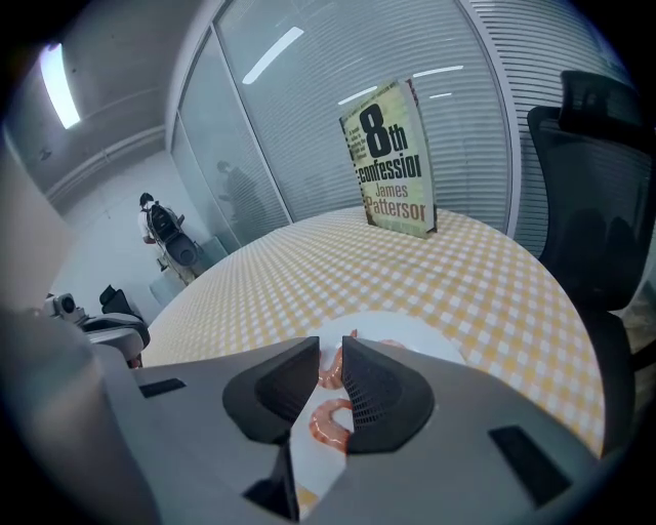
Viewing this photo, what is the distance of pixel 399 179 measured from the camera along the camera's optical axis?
22.7cm

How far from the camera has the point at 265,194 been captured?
3.123 feet

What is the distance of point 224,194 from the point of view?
1239mm

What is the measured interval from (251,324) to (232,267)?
0.359m

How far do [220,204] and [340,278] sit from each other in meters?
1.766

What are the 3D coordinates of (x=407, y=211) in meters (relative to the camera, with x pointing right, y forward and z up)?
(0.137, 0.247, 0.088)

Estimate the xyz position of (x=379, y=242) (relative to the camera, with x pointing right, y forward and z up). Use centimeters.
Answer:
(9.5, 28.2, 3.7)

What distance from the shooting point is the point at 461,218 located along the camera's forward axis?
9.89 inches

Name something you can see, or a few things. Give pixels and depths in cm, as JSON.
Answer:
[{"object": "plate", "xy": [410, 332], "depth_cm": 11.9}, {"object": "orange shrimp", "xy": [331, 381], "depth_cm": 10.8}]

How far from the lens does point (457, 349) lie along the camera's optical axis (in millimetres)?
94

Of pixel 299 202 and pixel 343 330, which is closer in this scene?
pixel 343 330

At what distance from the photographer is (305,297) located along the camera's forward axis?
222 mm

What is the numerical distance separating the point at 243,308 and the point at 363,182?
0.351 metres

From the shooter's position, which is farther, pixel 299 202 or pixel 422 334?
pixel 299 202

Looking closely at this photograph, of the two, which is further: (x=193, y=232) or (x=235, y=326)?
(x=193, y=232)

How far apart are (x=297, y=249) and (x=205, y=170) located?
168.4cm

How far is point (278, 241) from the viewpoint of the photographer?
535 millimetres

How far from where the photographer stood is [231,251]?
2047mm
